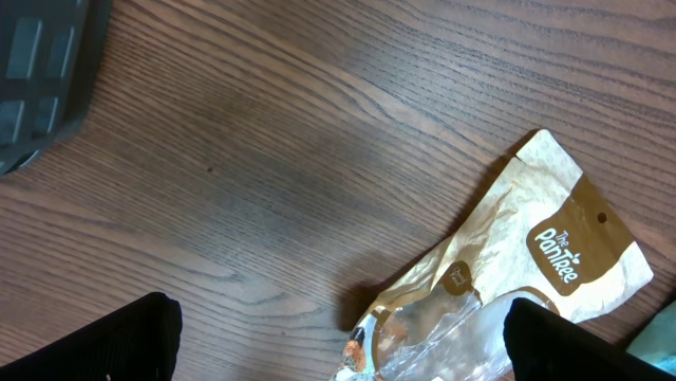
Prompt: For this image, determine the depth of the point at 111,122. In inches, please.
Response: 8.8 in.

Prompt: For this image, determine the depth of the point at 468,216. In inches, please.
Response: 9.6 in.

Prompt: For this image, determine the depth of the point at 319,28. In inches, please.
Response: 8.2 in.

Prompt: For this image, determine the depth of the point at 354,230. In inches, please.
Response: 9.7 in.

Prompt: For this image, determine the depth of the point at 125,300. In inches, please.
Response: 10.4 in.

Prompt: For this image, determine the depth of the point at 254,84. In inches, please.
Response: 8.6 in.

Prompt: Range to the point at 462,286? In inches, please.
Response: 9.1 in.

